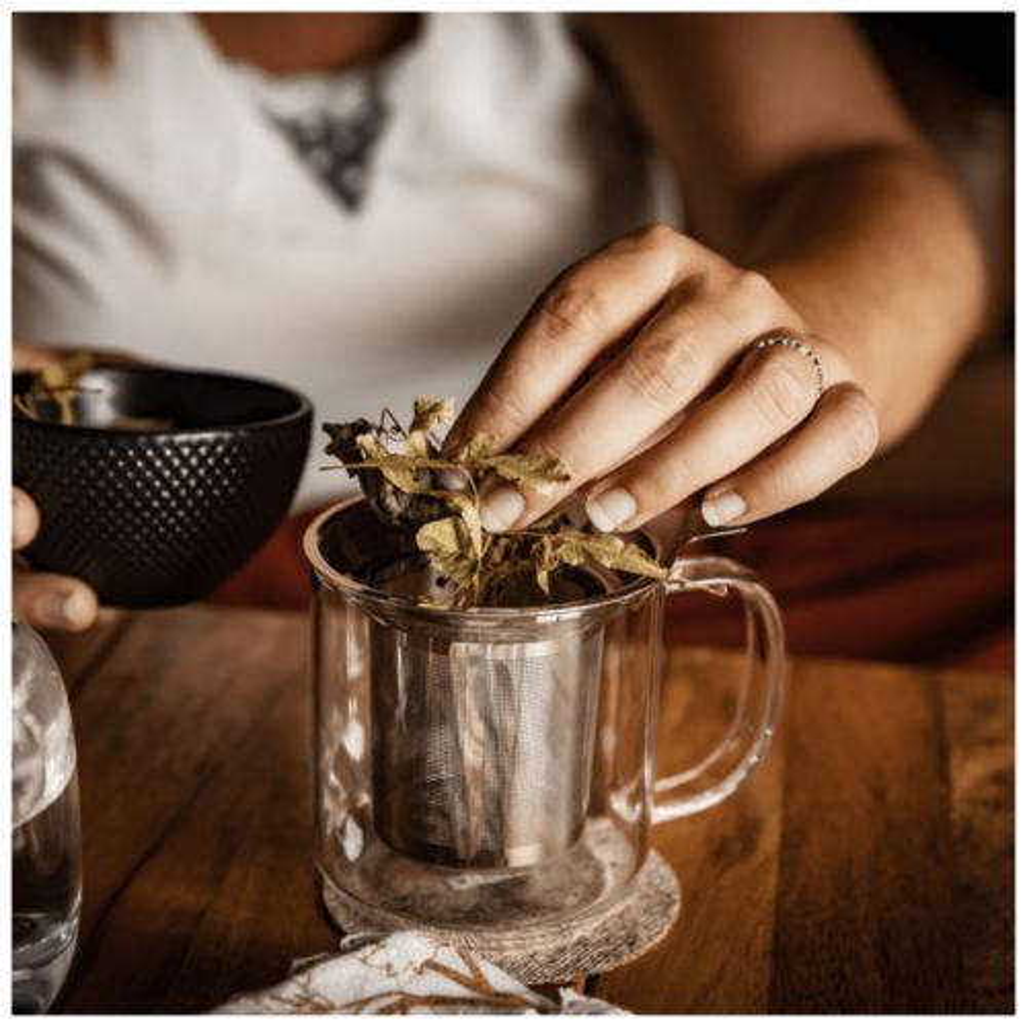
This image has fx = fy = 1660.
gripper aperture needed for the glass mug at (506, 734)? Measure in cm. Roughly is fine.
approx. 12 cm
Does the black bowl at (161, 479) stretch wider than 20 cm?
no
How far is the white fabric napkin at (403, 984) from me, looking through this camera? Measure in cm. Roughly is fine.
approx. 40 cm
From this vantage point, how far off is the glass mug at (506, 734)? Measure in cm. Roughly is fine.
approx. 43 cm
